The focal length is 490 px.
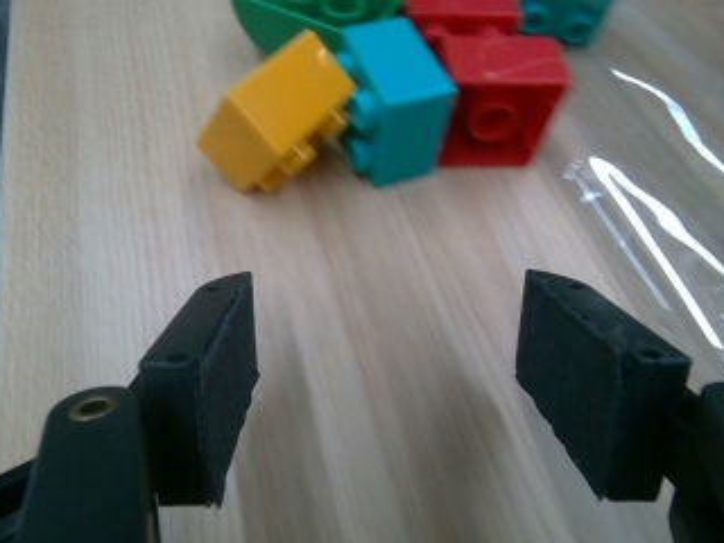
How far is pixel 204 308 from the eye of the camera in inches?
3.13

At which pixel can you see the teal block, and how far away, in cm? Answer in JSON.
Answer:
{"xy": [399, 102], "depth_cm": 11.9}

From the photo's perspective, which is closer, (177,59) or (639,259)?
(639,259)

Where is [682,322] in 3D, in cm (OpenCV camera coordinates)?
(8.3, 1.3, 13.0)

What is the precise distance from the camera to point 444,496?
106mm

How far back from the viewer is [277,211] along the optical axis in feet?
0.457

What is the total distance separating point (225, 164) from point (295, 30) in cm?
5.1

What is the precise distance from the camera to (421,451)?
4.33 inches

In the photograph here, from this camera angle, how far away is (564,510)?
0.106 meters

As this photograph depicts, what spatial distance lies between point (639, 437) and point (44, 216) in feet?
0.486

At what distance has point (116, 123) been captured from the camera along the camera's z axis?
0.152m

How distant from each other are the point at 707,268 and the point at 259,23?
15.2 cm

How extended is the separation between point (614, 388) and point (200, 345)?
0.058 m

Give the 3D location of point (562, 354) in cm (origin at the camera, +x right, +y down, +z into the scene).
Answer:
(3.3, 1.4, 8.2)

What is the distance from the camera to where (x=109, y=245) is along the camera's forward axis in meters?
0.131

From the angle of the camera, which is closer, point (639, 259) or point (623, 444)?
point (623, 444)

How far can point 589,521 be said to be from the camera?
0.345 feet

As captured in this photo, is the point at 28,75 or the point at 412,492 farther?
the point at 28,75
